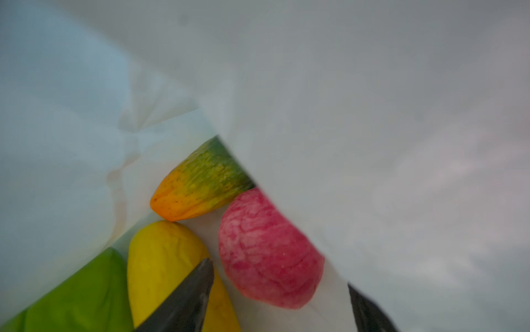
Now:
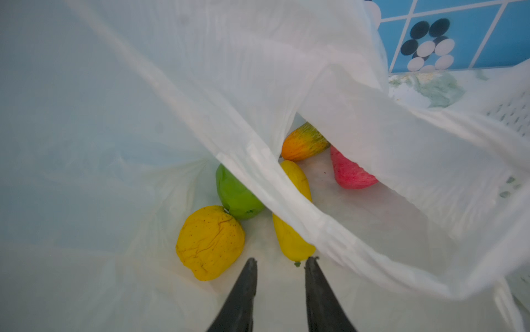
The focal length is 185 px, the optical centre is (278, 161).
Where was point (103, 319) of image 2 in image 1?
out of view
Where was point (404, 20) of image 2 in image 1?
out of view
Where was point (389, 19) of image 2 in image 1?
out of view
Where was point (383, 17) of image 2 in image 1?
out of view
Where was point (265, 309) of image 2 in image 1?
out of view
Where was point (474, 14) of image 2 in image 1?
out of view
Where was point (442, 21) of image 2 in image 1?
out of view
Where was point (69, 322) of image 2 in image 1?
out of view
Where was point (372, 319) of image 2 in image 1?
out of view
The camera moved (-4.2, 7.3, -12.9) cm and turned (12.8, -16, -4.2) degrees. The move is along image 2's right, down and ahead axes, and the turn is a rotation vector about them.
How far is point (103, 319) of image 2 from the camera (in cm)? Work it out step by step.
Match in image 1: out of view, so can't triangulate
Depth by eye ≈ 24.2 cm
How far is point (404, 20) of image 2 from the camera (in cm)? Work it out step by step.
Match in image 1: out of view, so can't triangulate
Depth by eye ≈ 29.5 cm
